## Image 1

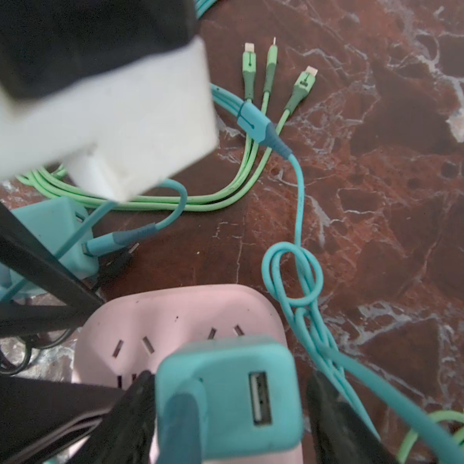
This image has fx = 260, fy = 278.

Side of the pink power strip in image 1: left.
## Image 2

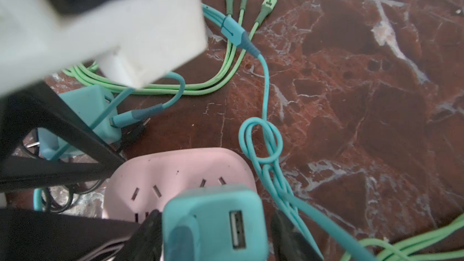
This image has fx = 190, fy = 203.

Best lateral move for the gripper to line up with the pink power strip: left.
